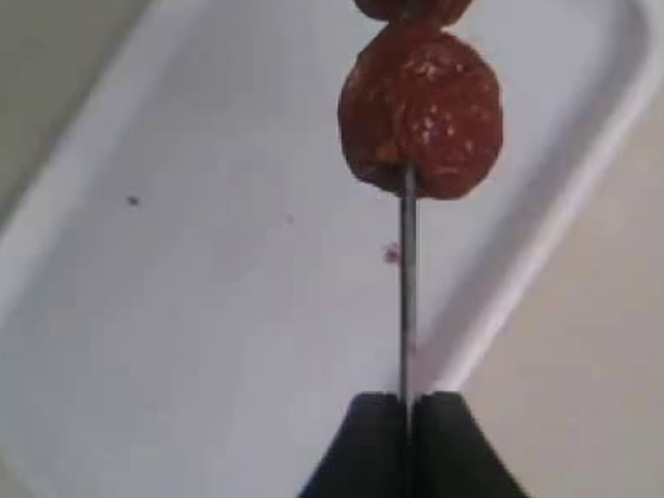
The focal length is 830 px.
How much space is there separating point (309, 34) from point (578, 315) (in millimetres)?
144

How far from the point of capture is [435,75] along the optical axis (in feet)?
0.362

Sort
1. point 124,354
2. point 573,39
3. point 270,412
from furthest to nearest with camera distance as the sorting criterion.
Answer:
point 124,354
point 270,412
point 573,39

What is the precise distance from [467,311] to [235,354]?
0.086m

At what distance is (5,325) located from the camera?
0.349 meters

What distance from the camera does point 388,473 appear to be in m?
0.093

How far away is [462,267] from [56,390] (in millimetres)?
166

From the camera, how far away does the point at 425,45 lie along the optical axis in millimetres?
112

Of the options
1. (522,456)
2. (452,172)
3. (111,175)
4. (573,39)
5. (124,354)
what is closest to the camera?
(452,172)

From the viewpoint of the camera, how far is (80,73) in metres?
0.366

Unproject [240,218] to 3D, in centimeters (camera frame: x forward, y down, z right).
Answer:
(30.3, -1.1, -3.3)

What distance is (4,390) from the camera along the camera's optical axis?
340mm

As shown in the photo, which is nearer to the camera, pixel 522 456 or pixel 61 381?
pixel 522 456

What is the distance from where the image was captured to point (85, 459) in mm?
312

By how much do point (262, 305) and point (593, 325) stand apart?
113 mm

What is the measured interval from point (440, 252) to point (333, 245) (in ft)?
0.128

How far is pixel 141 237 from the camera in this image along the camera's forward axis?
1.063ft

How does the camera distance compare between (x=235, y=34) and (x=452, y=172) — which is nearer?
(x=452, y=172)

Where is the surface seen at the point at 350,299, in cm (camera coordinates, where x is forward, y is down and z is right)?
(27.3, 1.7, 0.6)

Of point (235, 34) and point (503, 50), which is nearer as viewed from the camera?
point (503, 50)

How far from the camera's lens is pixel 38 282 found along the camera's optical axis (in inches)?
13.60

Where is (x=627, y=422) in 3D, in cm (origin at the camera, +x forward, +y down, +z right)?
(22.3, 4.7, 8.0)

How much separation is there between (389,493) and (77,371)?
0.837ft
